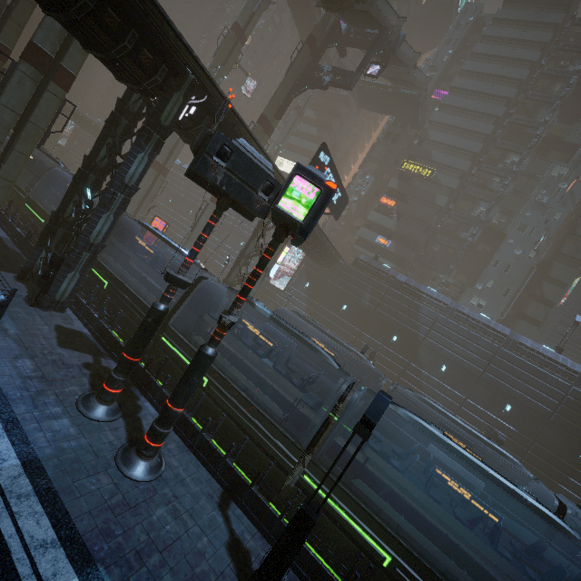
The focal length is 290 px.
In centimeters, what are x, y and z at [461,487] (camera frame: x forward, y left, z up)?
(830, -489, -564)

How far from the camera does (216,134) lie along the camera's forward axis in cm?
805

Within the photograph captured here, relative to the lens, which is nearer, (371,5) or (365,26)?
(371,5)

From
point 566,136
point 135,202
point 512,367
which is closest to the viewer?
point 512,367

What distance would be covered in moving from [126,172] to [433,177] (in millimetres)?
43586

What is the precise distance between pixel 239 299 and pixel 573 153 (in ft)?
185

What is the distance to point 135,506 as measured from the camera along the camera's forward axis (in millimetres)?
7254

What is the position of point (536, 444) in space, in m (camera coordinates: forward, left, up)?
(25.94, -22.01, -13.74)

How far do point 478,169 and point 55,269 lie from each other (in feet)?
166

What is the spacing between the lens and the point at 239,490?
359 inches

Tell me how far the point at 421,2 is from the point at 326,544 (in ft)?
274

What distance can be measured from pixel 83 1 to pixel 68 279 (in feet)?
32.1

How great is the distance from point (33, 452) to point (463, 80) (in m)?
61.4

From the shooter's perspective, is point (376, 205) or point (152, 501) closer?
point (152, 501)

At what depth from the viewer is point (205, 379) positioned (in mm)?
11992

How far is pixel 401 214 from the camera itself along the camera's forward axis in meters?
44.4

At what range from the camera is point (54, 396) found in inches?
350

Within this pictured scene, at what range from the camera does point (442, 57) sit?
4803cm

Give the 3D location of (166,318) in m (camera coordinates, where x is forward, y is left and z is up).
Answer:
(13.49, 5.76, -1.29)

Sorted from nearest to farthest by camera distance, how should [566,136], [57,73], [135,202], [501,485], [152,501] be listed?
[152,501] < [501,485] < [57,73] < [135,202] < [566,136]

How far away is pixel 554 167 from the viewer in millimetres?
40344

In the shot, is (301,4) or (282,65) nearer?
(301,4)

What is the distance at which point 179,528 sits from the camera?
736 centimetres
